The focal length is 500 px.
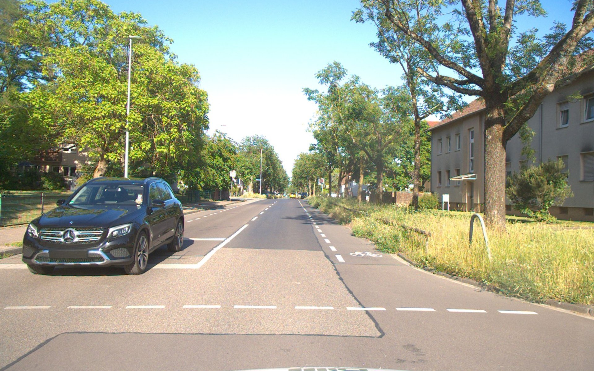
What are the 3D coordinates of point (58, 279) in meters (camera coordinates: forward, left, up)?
(7.84, 3.82, -1.45)

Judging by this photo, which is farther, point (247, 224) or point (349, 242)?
point (247, 224)

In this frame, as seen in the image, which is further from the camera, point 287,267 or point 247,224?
point 247,224

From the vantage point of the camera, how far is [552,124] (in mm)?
27663

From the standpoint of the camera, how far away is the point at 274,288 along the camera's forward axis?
24.1 feet

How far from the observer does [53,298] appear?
6543 mm

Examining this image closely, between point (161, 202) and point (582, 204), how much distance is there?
74.4 ft

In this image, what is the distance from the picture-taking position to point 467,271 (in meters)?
8.77

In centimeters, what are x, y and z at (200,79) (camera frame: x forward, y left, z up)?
(2692, 544, 530)

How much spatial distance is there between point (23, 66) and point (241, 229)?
36.6 metres

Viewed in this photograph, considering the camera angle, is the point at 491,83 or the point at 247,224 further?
the point at 247,224

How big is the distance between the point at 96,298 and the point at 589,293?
6602 millimetres

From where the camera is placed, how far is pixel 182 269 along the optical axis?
29.3ft

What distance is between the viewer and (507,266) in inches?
315

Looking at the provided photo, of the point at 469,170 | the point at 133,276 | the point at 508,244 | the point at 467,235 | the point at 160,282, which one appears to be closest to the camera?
the point at 160,282

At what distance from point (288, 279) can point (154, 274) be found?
2.25 m

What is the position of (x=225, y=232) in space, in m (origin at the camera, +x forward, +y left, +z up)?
(16.07, 2.45, -1.55)

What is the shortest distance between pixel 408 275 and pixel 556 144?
2228 centimetres

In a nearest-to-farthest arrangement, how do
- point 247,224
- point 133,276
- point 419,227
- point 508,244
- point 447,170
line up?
point 133,276 < point 508,244 < point 419,227 < point 247,224 < point 447,170

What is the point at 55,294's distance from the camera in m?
6.77

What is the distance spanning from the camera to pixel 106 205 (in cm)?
902

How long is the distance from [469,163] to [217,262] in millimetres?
31991

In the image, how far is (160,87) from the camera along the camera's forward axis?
2767cm
